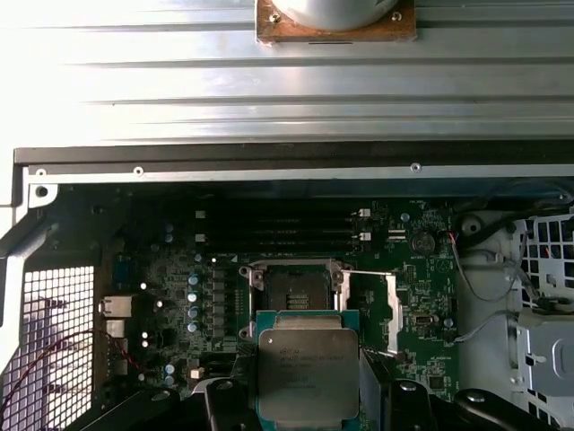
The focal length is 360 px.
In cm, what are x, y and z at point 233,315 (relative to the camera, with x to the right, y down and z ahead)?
(-4.8, 8.5, 31.6)

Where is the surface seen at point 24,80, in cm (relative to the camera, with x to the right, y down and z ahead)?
(-26.3, -14.0, 35.1)

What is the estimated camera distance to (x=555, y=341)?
233mm

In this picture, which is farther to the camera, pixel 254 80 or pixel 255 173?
pixel 254 80

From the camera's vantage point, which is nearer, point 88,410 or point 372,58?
point 88,410

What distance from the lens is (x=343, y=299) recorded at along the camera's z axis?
306 millimetres

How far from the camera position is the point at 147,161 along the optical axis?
176 mm

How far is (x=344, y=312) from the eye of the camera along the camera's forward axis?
0.565ft

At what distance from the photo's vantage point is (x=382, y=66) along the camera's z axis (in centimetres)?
34.7

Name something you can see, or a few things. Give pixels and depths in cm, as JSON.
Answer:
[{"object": "cpu", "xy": [308, 368], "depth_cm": 15.1}]

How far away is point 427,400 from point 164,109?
0.333 metres

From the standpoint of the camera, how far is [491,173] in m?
0.171

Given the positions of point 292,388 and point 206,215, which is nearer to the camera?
point 292,388

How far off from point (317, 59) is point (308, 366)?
0.974 feet

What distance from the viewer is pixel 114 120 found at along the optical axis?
1.135 ft

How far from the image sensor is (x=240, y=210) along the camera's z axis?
32.3 centimetres

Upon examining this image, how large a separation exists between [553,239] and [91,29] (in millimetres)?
467

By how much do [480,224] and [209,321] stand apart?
268 mm
